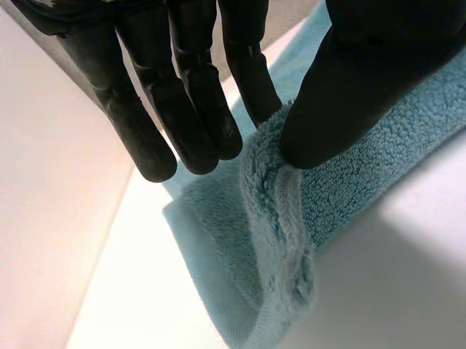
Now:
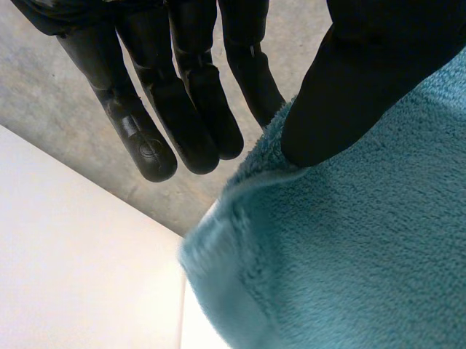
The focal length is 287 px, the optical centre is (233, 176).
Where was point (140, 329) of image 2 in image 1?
[98, 179]
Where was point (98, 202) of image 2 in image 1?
[77, 98]
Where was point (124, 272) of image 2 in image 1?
[91, 147]
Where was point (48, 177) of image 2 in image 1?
[42, 67]
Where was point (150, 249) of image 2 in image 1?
[110, 142]
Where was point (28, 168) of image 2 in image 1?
[27, 54]
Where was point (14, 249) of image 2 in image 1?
[23, 104]
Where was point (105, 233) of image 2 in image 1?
[81, 120]
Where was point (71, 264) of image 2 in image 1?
[58, 128]
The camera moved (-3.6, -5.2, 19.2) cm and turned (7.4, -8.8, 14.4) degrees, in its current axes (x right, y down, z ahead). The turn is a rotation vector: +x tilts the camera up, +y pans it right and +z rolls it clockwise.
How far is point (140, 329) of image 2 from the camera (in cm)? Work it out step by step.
In image 1: (98, 179)
Lens distortion: small
Corrected for the turn = (98, 179) rotated by (-7.4, 8.8, -14.4) degrees = (156, 242)
Disparity in y = 242 - 329 = -87 px
Pixels from centre = 242 - 176 = 66 px
Depth = (focal length * move down - pixels from centre * move ahead) / disparity = (287 * (-5.2) - 66 * 19.2) / (-87) = (-1492.4 - 1267.2) / (-87) = -2759.6 / (-87) = 31.7 cm
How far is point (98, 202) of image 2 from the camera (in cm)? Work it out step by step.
In image 1: (77, 98)
Lens distortion: small
Corrected for the turn = (77, 98) rotated by (-7.4, 8.8, -14.4) degrees = (123, 172)
Disparity in y = 172 - 202 = -30 px
Pixels from centre = 172 - 176 = -4 px
Depth = (focal length * move down - pixels from centre * move ahead) / disparity = (287 * (-5.2) - (-4) * 19.2) / (-30) = (-1492.4 - (-76.8)) / (-30) = -1415.6 / (-30) = 47.2 cm
